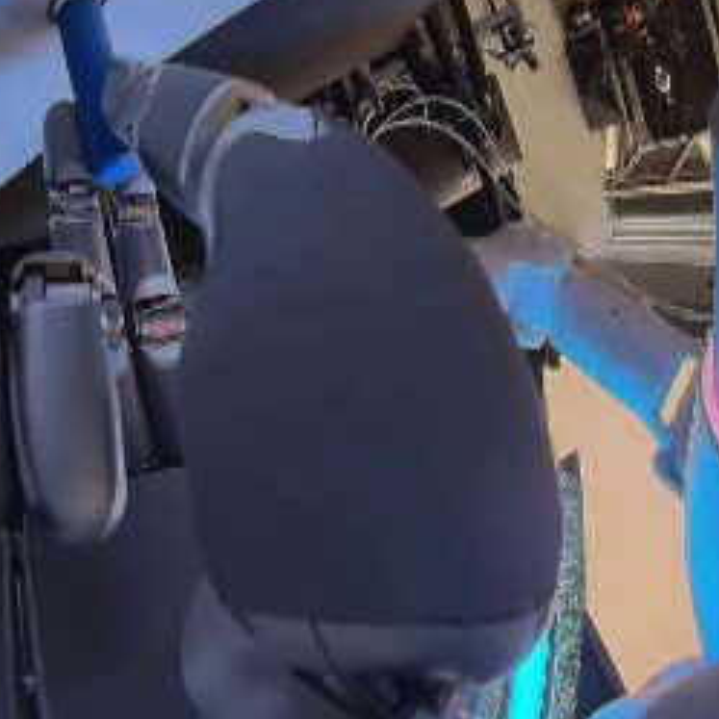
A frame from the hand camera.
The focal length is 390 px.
The camera is separated from the spot at pixel [47, 12] by 7.1 centimetres.
The camera is separated from the spot at pixel [434, 174] by 137.8 centimetres.
The camera is separated from the spot at pixel [24, 10] by 6.2 centimetres.
